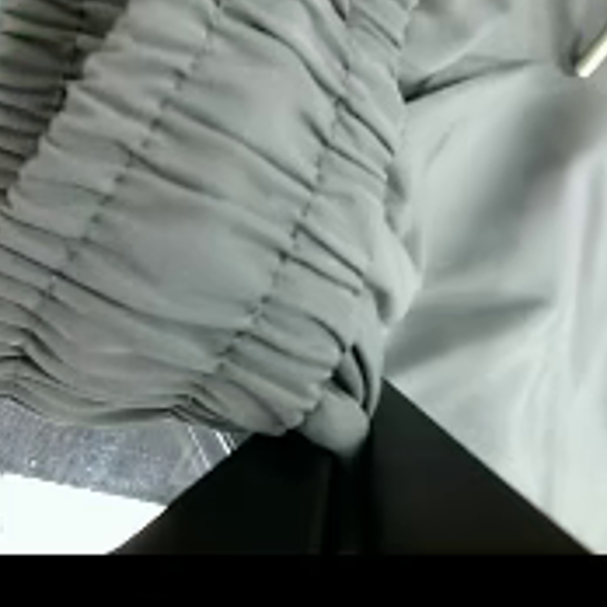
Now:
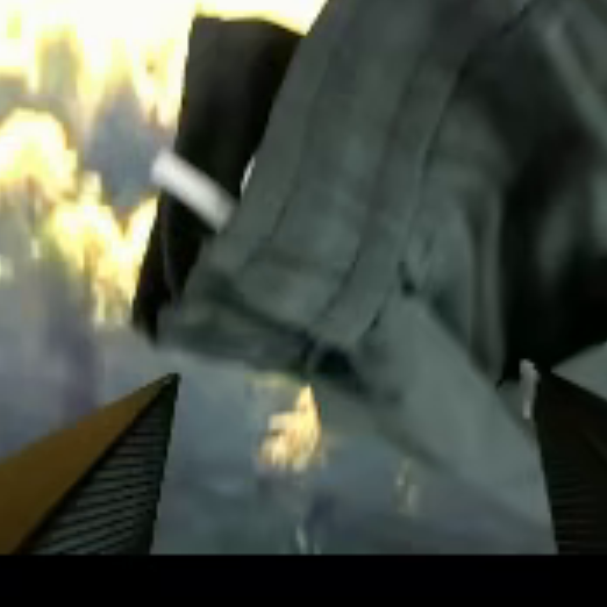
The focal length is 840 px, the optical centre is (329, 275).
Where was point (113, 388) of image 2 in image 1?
out of view
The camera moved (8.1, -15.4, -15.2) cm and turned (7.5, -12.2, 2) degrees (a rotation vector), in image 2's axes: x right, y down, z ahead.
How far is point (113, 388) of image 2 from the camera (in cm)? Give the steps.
Same point in image 1: out of view, so can't triangulate
Estimated depth ≈ 29.0 cm
